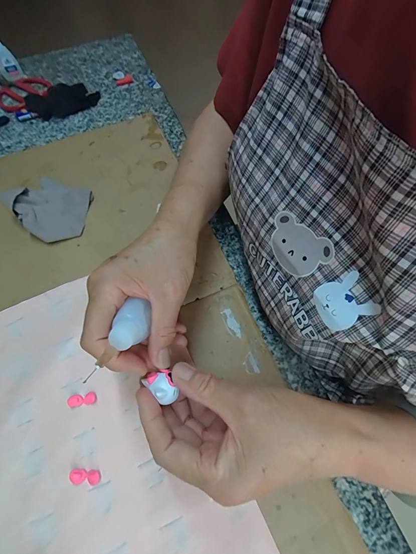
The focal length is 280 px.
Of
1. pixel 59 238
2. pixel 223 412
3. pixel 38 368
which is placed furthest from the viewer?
pixel 59 238

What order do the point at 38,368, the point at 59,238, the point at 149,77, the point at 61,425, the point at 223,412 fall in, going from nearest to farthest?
the point at 223,412 → the point at 61,425 → the point at 38,368 → the point at 59,238 → the point at 149,77

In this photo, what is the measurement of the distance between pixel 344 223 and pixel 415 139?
5.6 centimetres

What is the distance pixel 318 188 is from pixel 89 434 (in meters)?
0.27

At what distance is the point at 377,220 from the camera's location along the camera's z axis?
0.15 m

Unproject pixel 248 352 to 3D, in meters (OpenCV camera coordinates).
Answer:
(0.038, 0.071, 0.265)

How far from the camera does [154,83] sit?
1.668 feet

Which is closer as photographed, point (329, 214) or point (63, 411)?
point (329, 214)

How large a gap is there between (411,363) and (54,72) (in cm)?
73.2

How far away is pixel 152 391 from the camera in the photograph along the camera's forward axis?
0.20 meters

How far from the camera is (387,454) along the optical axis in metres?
0.17

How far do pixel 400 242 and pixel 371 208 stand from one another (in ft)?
0.07

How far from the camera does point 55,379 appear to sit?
0.26 meters

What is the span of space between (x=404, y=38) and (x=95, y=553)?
362 mm

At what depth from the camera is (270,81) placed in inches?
8.03

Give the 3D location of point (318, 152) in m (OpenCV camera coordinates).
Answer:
(0.072, -0.081, 0.183)

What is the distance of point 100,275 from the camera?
19.0 cm

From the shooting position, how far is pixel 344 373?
0.766ft

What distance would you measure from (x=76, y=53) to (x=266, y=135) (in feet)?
1.96

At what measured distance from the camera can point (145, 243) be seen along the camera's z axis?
8.19 inches

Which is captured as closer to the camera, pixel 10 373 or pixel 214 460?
pixel 214 460

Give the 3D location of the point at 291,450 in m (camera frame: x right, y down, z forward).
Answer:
(0.047, 0.098, 0.159)

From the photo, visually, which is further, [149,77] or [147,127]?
[149,77]
